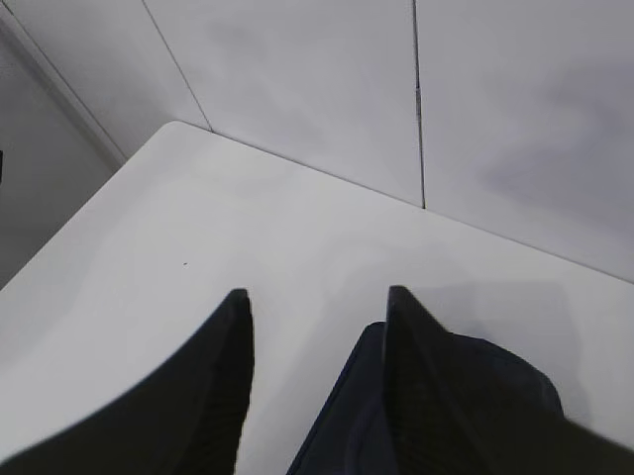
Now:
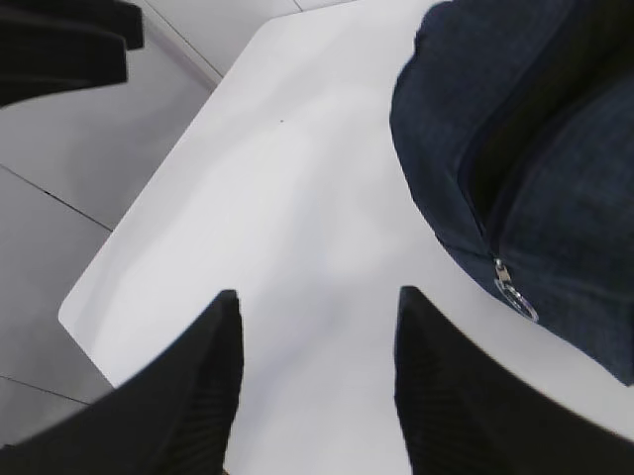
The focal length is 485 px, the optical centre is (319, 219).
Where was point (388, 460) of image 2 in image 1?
out of view
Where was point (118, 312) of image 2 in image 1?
[22, 385]
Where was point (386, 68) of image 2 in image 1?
[319, 168]
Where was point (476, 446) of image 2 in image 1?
on the gripper
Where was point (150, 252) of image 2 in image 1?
[53, 317]
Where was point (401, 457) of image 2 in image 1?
out of view
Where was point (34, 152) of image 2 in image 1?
out of view
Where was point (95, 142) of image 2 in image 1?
out of view
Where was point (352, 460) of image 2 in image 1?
out of view
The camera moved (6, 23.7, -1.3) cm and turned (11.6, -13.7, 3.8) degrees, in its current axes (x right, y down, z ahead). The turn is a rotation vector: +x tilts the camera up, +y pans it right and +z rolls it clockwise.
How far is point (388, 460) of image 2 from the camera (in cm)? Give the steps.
Same point in image 1: out of view, so can't triangulate
Depth ≈ 33.0 cm
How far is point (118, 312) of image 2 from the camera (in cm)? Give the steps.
Same point in image 1: (22, 385)
Lens distortion: small
Corrected for the turn = (22, 385) rotated by (-11.6, 13.7, -3.8) degrees = (158, 495)
Parallax in y = 495 - 312 = 183 px
Pixels from centre = 495 - 219 = 276 px
Depth = (focal length * move down - pixels from centre * move ahead) / parallax = (485 * 23.7 - 276 * (-1.3)) / 183 = (11494.5 - (-358.8)) / 183 = 11853.3 / 183 = 64.8 cm
